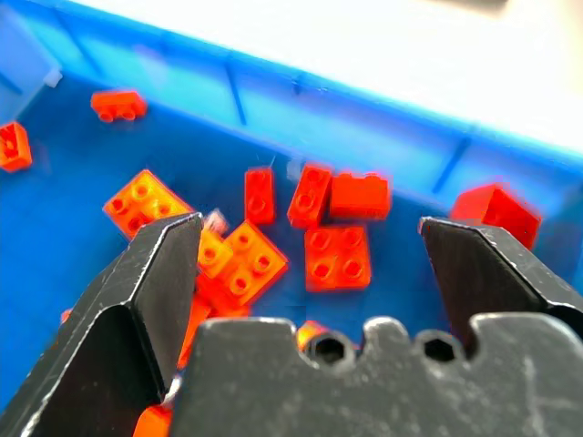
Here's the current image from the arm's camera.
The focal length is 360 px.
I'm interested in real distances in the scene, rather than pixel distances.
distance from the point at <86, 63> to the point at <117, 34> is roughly 60 millimetres
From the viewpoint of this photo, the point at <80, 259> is 205 millimetres away.
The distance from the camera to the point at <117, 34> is 194 millimetres.
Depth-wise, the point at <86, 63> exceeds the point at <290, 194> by 33 millimetres.
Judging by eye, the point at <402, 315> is 174 millimetres from the camera.
